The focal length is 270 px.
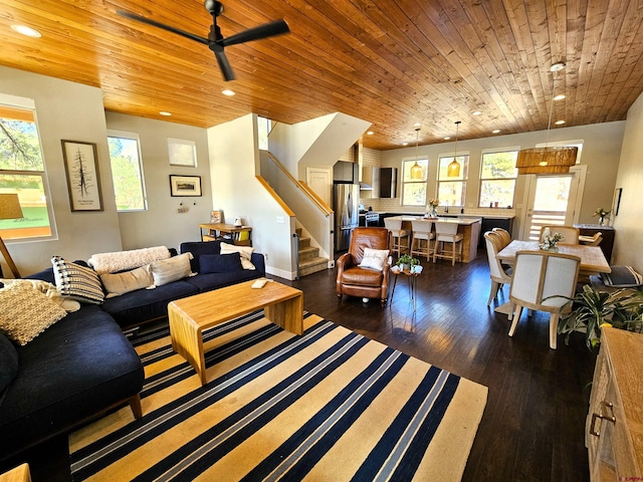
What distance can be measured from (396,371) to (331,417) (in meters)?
0.74

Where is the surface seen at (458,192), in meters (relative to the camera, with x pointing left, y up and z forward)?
(-4.04, 1.43, 7.82)

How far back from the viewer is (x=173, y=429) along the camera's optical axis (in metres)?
1.71

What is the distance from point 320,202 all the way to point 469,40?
3.42 m

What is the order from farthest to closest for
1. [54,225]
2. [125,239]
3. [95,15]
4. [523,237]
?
[523,237], [125,239], [54,225], [95,15]

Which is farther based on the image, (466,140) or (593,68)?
(466,140)

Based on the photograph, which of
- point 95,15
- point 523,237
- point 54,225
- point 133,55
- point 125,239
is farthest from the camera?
point 523,237

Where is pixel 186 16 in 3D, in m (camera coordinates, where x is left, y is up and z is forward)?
(1.10, 1.82, 2.15)

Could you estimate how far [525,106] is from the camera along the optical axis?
15.0ft

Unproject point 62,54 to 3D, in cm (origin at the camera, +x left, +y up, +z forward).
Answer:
(266, 192, 273)

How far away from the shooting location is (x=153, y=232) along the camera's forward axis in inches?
211

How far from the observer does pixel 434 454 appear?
1537 millimetres

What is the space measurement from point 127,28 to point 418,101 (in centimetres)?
378

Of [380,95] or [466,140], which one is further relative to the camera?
[466,140]

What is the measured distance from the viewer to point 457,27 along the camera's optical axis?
233 cm

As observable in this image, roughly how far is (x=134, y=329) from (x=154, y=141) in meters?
4.07

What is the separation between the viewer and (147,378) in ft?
7.12

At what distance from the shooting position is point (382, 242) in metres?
3.86

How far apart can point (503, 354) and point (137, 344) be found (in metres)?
3.53

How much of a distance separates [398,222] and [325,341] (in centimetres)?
424

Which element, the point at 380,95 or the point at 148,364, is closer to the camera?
the point at 148,364

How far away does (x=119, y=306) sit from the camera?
2.59 meters

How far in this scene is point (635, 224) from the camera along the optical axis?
144 inches
